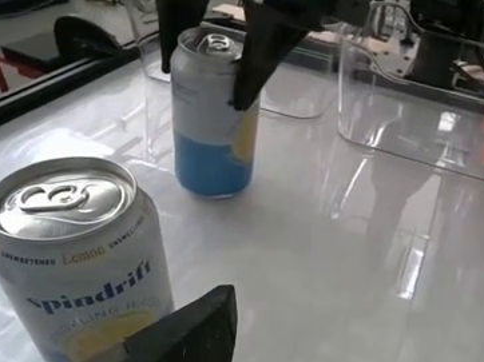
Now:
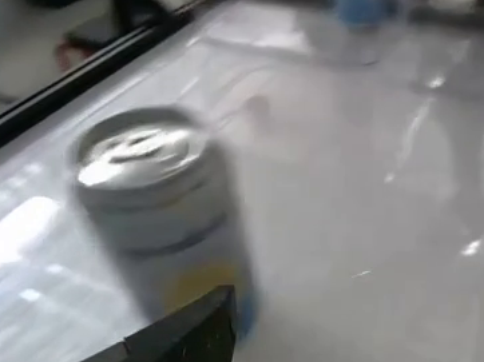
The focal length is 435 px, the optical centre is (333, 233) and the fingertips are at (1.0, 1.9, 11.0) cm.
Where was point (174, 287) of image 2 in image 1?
[86, 337]
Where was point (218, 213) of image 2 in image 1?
[138, 265]
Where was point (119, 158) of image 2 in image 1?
[39, 208]
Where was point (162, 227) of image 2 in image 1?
[76, 280]
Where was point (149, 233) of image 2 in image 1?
[62, 285]
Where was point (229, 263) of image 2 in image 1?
[147, 312]
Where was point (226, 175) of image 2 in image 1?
[150, 228]
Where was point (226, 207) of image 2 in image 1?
[148, 258]
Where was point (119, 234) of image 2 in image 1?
[30, 284]
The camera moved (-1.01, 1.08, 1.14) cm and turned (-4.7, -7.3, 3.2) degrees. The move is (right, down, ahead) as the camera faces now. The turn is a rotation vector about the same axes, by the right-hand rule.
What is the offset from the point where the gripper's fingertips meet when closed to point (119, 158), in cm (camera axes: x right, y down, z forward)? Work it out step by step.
Match in image 1: (39, 208)
Lens distortion: small
Corrected for the turn = (39, 208) rotated by (4.7, 7.3, -3.2) degrees = (110, 189)
Disparity in y = 189 - 158 = 31 px
Pixels from centre = 189 - 233 = -44 px
Depth = (focal length * move down - pixels from centre * move ahead) / disparity = (435 * 1.08 - (-44) * 1.14) / 31 = (469.8 - (-50.16)) / 31 = 519.96 / 31 = 16.8 cm
Right of the camera = (x - centre x) * depth / focal length = (119 - 333) * 16.8 / 435 = -8.3 cm
Down from the camera = (y - centre y) * depth / focal length = (158 - 233) * 16.8 / 435 = -2.9 cm
Offset = (right, down, depth) - fingertips = (-8.3, -2.9, 16.8) - (1.0, 1.9, 11.0) = (-9.3, -4.8, 5.8) cm
Is that point where the fingertips would close? no
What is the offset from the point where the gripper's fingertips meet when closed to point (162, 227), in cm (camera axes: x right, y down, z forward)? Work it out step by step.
Match in image 1: (76, 280)
Lens distortion: small
Corrected for the turn = (76, 280) rotated by (4.7, 7.3, -3.2) degrees = (149, 254)
Disparity in y = 254 - 227 = 27 px
Pixels from centre = 254 - 233 = 21 px
Depth = (focal length * move down - pixels from centre * move ahead) / disparity = (435 * 1.08 - 21 * 1.14) / 27 = (469.8 - 23.94) / 27 = 445.86 / 27 = 16.5 cm
Right of the camera = (x - centre x) * depth / focal length = (162 - 333) * 16.5 / 435 = -6.5 cm
Down from the camera = (y - centre y) * depth / focal length = (227 - 233) * 16.5 / 435 = -0.2 cm
Offset = (right, down, depth) - fingertips = (-6.5, -0.2, 16.5) - (1.0, 1.9, 11.0) = (-7.5, -2.1, 5.5) cm
Is that point where the fingertips would close? no
